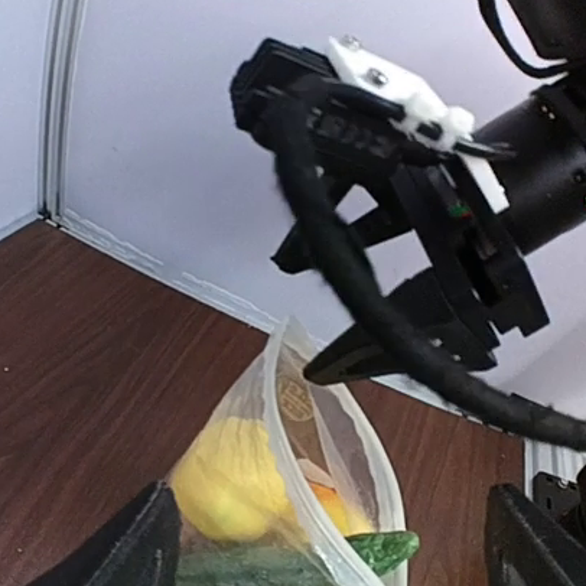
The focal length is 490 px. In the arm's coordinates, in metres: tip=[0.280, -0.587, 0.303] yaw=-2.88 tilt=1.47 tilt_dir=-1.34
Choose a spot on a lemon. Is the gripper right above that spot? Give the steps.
Lemon: at (225, 482)
Going straight down, the gripper lands: below the image
Offset right in the image ≈ -0.019 m
Offset up in the image ≈ 0.076 m
Image right, in the arm's axes = (cos(yaw), sin(yaw)) = (cos(-2.88), sin(-2.88)) = (-0.966, -0.259)
Image up, in the arm's axes = (-sin(yaw), cos(yaw)) = (0.259, -0.966)
Move = offset right · image right + offset up · image up = -0.019 · (-0.966, -0.259) + 0.076 · (0.259, -0.966) = (0.038, -0.068) m
Target = tip + move = (0.280, -0.587) + (0.038, -0.068) = (0.318, -0.655) m
Distance to move = √(0.038² + (-0.068)²) = 0.078 m
Lined up (within 0.02 m)? 0.078 ≥ 0.02, so no
